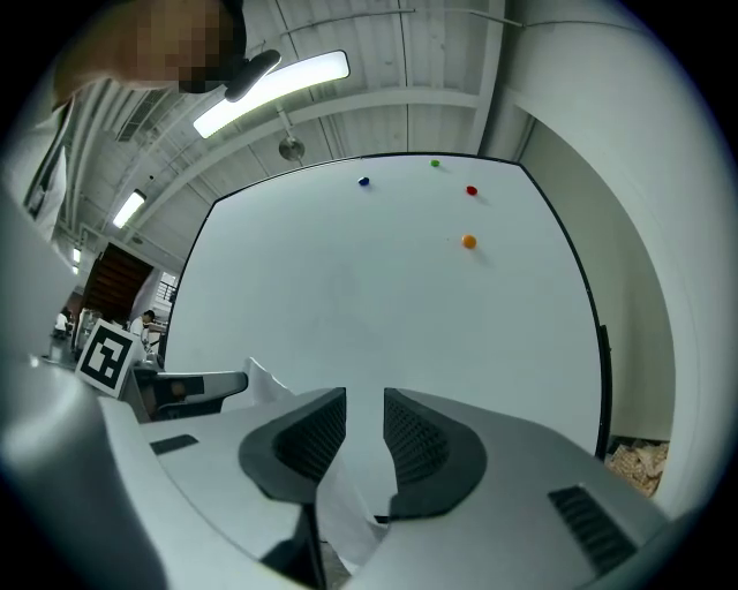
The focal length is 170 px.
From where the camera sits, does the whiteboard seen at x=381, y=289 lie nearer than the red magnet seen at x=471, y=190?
yes

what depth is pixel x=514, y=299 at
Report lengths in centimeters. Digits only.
27.3

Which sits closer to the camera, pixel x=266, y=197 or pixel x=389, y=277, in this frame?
pixel x=389, y=277

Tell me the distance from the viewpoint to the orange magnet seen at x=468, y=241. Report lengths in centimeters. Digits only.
31.5

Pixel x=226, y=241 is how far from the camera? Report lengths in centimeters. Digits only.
43.8

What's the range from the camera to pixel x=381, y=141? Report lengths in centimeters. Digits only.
129.9

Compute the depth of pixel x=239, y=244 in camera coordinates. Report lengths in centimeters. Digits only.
41.9

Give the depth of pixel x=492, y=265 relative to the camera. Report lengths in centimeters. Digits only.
30.2

